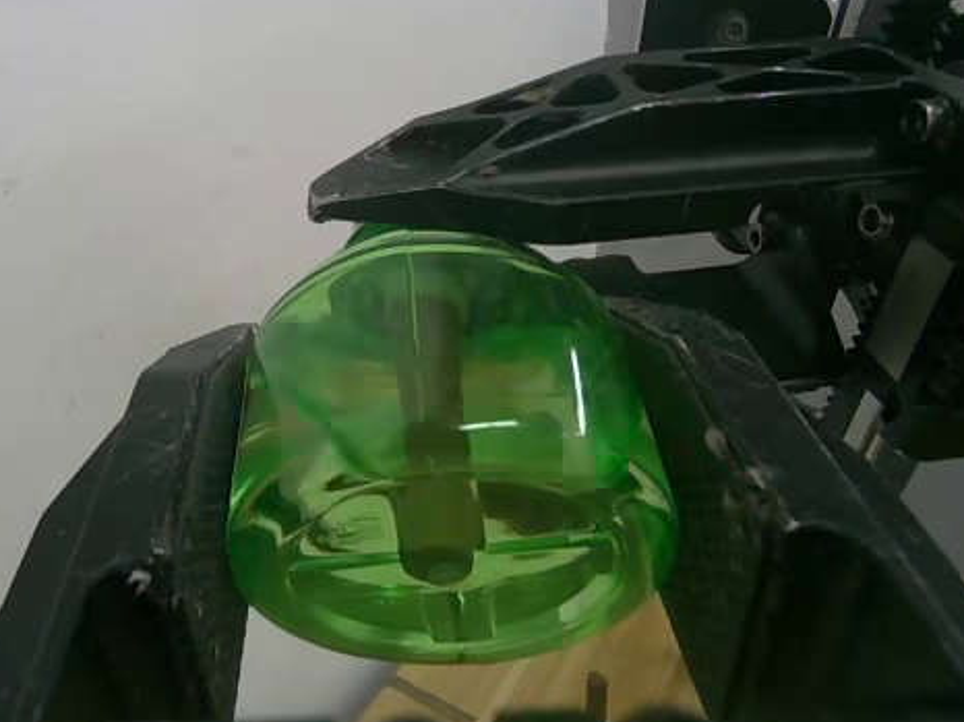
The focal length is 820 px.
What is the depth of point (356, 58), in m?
0.343
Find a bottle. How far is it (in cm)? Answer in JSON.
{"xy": [449, 487], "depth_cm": 7.5}
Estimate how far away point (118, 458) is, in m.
0.073
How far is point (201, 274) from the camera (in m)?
0.272
